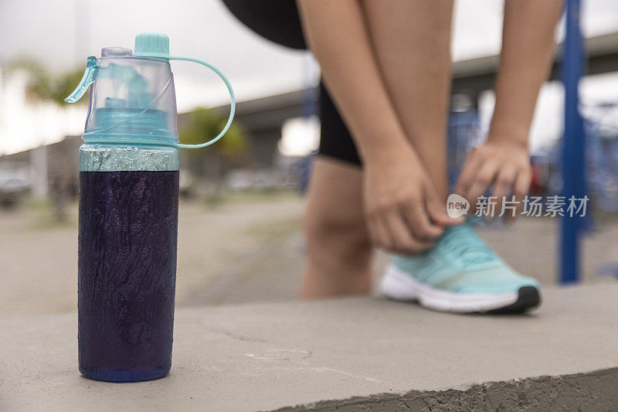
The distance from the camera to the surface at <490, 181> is 1.39 metres.
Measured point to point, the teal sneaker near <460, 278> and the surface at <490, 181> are 0.15 metres apart.
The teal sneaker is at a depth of 1.43 metres.
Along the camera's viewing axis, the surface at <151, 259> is 1.03 metres out.
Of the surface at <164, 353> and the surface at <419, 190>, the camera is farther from the surface at <419, 190>.
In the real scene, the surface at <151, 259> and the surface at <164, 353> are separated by 0.11 metres, point to point.
